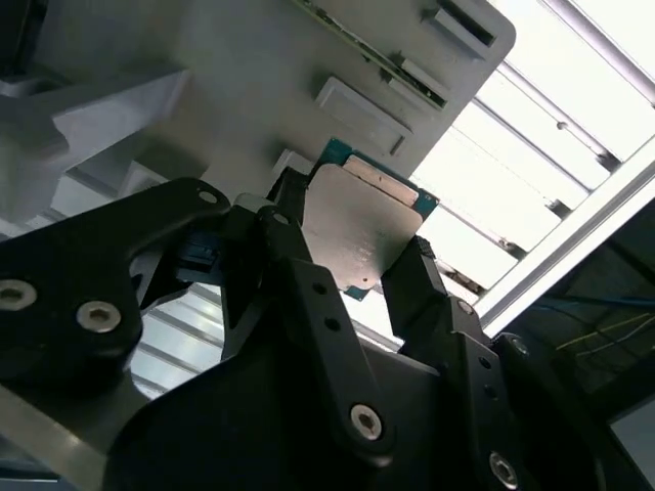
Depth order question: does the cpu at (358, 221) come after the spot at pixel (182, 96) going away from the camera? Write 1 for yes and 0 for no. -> 0
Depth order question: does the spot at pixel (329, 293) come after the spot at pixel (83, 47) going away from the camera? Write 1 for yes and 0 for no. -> 0
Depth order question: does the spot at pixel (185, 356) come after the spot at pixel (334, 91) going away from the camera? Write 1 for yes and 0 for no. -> 1
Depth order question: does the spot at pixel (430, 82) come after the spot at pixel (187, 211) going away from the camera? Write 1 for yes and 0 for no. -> 1
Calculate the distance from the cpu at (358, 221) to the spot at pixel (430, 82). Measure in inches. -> 4.1
